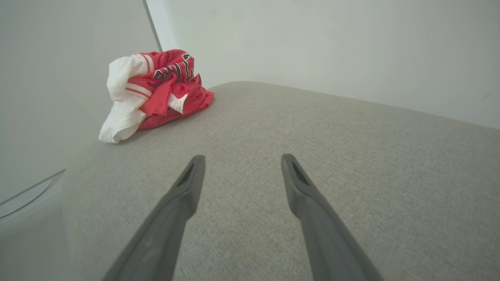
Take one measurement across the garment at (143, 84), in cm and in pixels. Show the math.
True size ≈ 13.3 cm
Edges: (132, 55), (159, 125)
Apparent size = sqrt((159 - 132)^2 + (125 - 55)^2) = 75 px
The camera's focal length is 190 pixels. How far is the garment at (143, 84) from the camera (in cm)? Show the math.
Distance from the camera = focal length * true size / apparent size = 190 * 13.3 / 75 = 33.7 cm
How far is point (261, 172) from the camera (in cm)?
20.8
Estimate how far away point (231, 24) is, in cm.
67.2
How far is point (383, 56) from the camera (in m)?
0.415
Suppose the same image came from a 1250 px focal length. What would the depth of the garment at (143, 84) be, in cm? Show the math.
Distance from the camera = focal length * true size / apparent size = 1250 * 13.3 / 75 = 221.7 cm
